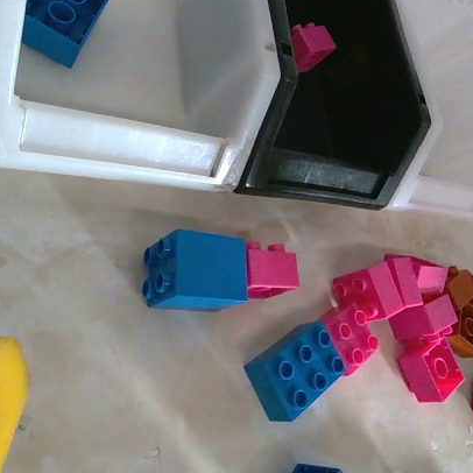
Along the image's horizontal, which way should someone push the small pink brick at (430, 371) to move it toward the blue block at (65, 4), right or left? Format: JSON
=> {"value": "left"}
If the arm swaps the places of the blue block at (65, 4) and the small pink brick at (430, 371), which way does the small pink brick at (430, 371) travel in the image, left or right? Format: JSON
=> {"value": "left"}
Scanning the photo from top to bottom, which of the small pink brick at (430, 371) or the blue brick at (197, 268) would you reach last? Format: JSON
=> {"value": "the small pink brick"}
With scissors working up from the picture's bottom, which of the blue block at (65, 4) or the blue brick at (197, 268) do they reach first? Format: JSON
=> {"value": "the blue brick"}
